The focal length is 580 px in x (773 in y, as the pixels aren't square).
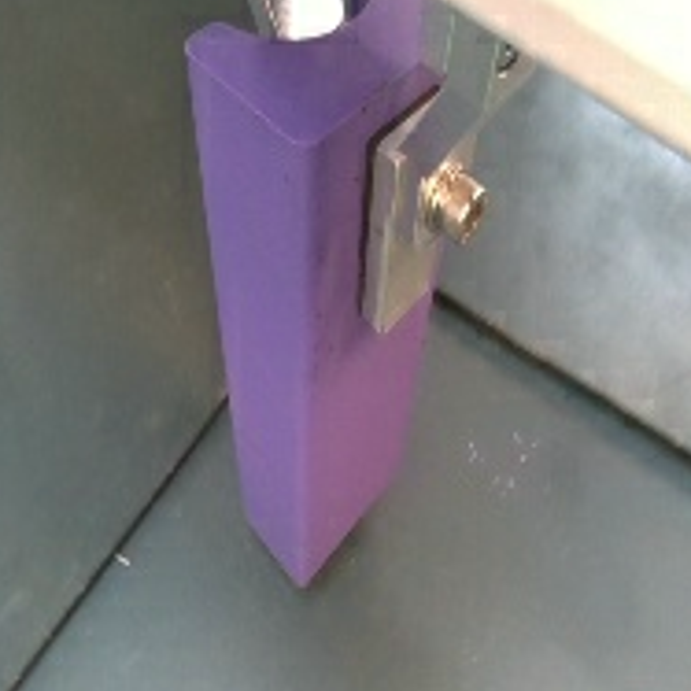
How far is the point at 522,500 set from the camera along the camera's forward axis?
273 millimetres

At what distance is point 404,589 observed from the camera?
0.817 feet

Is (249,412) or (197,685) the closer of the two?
(249,412)

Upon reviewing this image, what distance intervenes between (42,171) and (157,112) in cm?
5.7

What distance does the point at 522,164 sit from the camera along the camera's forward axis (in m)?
0.31

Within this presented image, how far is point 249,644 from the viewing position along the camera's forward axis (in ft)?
0.77

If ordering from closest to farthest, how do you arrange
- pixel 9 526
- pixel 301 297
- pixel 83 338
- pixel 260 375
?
pixel 301 297 < pixel 260 375 < pixel 9 526 < pixel 83 338

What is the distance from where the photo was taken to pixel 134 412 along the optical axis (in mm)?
248

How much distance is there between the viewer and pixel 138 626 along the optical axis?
0.764 ft

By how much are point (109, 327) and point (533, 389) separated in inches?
8.22

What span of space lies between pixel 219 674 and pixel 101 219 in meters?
0.15

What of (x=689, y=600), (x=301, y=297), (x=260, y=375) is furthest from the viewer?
(x=689, y=600)

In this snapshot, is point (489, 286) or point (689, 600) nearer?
point (689, 600)

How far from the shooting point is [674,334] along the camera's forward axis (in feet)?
0.93

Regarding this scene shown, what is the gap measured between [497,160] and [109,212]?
0.641 feet

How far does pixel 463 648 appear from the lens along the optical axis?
239 millimetres

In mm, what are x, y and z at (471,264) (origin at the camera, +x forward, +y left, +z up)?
(317, -67, 33)

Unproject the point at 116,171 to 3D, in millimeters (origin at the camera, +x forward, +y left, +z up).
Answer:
(247, 99, 56)

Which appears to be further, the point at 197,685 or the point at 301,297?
the point at 197,685

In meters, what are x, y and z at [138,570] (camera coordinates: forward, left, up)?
(0.244, 0.090, -0.073)

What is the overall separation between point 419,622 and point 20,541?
16.3 centimetres

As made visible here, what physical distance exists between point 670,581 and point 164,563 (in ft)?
0.73

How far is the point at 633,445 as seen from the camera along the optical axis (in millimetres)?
292
